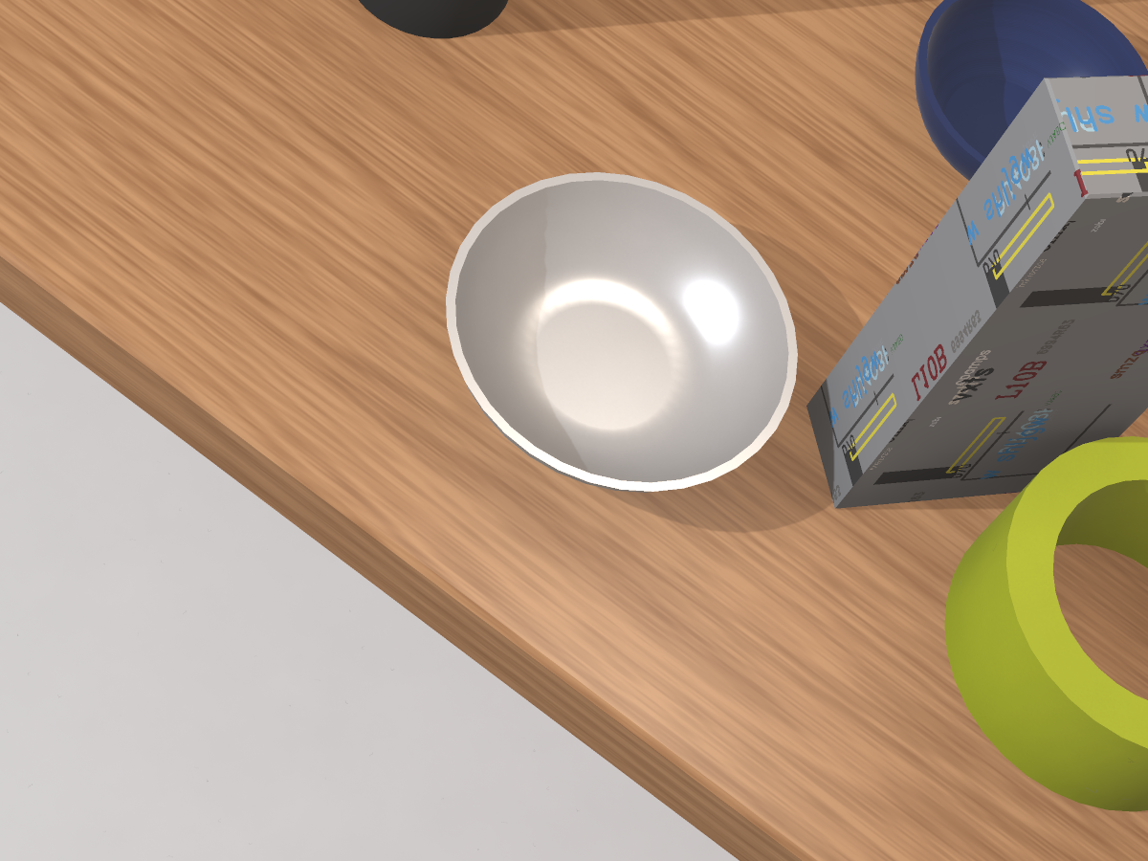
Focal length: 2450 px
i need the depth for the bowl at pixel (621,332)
0.787 meters
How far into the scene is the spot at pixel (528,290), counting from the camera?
0.782 meters
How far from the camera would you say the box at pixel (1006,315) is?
0.676 meters
